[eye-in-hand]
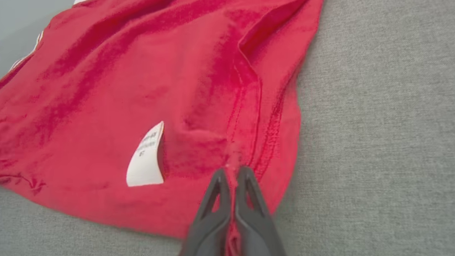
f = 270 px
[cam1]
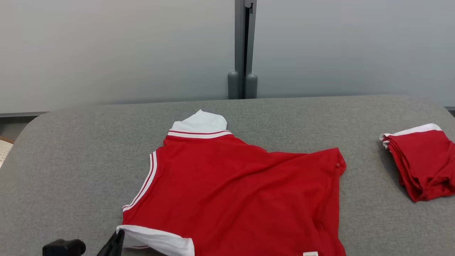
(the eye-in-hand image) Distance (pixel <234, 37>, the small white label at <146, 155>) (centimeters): 10.2
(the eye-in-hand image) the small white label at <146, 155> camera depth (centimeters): 15.2
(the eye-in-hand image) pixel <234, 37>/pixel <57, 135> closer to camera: pixel <234, 37>
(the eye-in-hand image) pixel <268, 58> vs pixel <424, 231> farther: pixel <268, 58>
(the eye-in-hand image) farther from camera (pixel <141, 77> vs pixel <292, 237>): pixel <141, 77>
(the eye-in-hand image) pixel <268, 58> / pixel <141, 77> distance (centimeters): 10.0
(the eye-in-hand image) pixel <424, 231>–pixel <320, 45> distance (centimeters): 13.1
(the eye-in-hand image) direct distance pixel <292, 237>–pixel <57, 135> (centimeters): 20.9
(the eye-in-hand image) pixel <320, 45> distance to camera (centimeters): 19.4
